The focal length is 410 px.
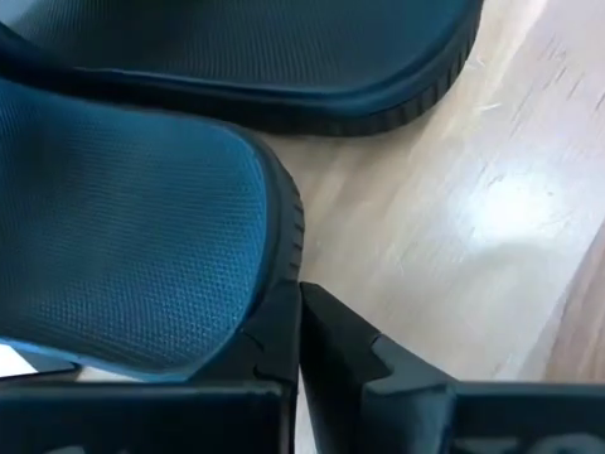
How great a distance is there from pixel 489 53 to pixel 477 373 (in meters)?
0.105

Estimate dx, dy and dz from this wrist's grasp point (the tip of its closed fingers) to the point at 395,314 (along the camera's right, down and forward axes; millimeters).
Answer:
(28, 7, 21)

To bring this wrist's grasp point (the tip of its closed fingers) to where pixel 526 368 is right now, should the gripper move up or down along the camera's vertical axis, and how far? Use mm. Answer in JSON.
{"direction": "down", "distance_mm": 20}

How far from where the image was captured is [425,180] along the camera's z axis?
13.9 centimetres

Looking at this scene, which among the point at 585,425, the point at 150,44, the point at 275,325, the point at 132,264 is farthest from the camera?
the point at 150,44

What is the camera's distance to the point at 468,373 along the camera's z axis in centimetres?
12.3

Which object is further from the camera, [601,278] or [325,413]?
[601,278]

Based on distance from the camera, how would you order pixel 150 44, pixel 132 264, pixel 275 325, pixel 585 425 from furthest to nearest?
pixel 150 44 > pixel 132 264 > pixel 275 325 > pixel 585 425

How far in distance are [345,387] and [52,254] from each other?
10.8 cm

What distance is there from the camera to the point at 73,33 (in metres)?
0.148

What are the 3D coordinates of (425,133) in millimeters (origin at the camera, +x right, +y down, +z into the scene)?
(41, -32, 143)

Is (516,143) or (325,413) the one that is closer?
(325,413)

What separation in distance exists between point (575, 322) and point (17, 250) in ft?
0.569

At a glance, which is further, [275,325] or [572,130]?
[572,130]

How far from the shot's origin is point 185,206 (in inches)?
4.86

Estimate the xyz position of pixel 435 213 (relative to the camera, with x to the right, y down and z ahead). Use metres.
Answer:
(0.042, -0.004, 0.136)

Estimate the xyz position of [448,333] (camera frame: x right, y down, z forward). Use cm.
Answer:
(4.3, 3.2, 12.6)

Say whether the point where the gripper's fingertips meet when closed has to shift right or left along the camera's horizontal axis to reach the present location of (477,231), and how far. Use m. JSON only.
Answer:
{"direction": "right", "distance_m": 0.054}

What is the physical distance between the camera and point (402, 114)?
0.129 metres

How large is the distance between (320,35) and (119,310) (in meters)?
0.105

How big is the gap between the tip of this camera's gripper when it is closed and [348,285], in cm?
2.9

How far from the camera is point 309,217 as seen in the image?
143 mm

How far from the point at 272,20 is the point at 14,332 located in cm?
13.0

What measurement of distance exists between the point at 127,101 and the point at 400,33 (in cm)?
9.7

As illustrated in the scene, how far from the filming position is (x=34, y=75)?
0.476 ft

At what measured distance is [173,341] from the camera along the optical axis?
0.367 ft

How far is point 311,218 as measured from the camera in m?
0.143
